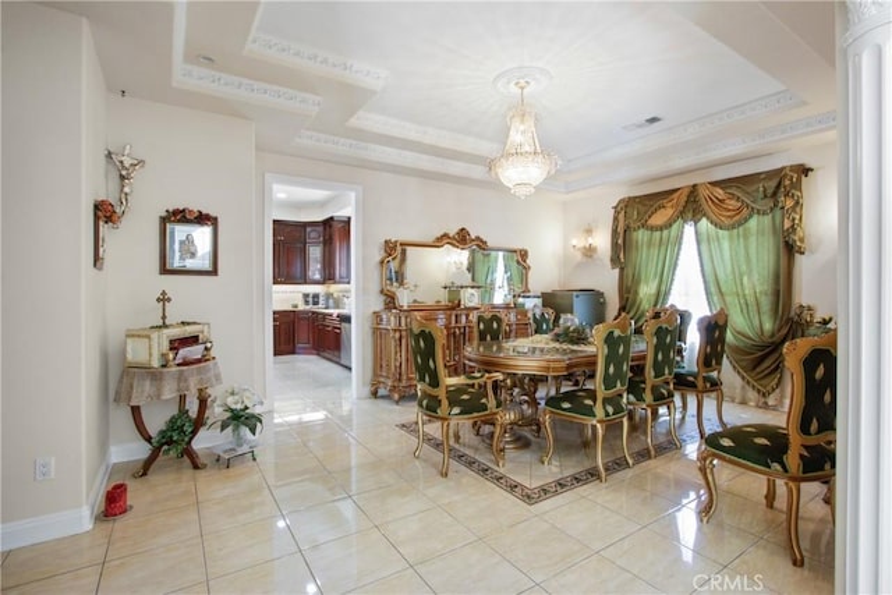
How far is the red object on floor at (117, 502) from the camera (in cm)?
245.7
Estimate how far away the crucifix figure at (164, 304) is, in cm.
322.3
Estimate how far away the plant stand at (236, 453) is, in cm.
326.5
